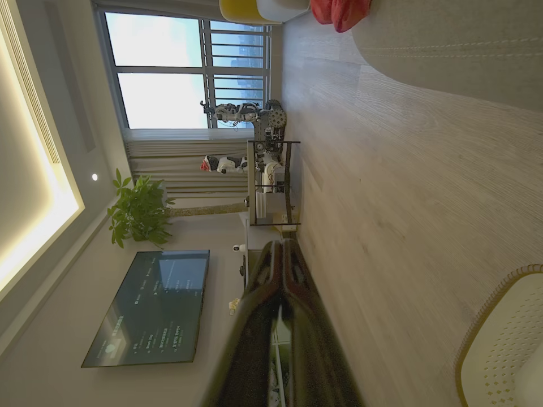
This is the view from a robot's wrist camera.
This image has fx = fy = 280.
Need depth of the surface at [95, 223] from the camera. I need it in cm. The surface at [95, 223] sits about 346.3cm away.
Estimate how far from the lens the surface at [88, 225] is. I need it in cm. Depth: 337.6cm.
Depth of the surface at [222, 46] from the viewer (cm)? It's roughly 342.0cm from the lens.
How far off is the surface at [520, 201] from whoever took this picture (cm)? About 48.1cm.
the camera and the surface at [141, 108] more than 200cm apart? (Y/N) Y.
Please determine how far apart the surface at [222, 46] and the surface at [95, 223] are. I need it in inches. About 104.1in, straight-line.
